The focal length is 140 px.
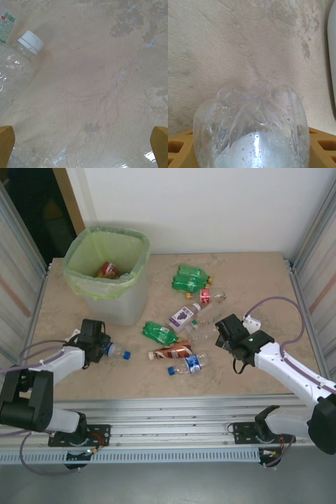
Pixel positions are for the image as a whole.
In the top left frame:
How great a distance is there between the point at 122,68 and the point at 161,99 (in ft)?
0.239

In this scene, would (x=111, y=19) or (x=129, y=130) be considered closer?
(x=129, y=130)

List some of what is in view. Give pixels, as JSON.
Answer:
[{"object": "clear white-capped bottle", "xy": [16, 66]}]

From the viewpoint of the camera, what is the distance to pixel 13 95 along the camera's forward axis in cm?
19.8

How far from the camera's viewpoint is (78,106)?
0.210 metres

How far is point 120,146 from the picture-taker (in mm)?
198

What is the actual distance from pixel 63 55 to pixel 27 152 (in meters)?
0.156

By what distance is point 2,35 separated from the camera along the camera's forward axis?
0.638 feet

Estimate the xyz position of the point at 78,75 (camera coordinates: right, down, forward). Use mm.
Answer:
(-8, -14, 217)

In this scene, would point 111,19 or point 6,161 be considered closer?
point 6,161

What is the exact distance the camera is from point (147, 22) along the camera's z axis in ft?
0.737

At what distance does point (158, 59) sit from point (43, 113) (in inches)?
7.71

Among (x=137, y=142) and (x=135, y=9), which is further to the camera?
(x=135, y=9)

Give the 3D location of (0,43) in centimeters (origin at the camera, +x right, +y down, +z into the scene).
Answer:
(-12.2, -5.9, 19.8)

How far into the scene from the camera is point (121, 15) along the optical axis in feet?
0.750

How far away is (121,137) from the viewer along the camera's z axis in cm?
20.0

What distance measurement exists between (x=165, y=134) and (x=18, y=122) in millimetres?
201

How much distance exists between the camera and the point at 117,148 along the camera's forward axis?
0.198 meters
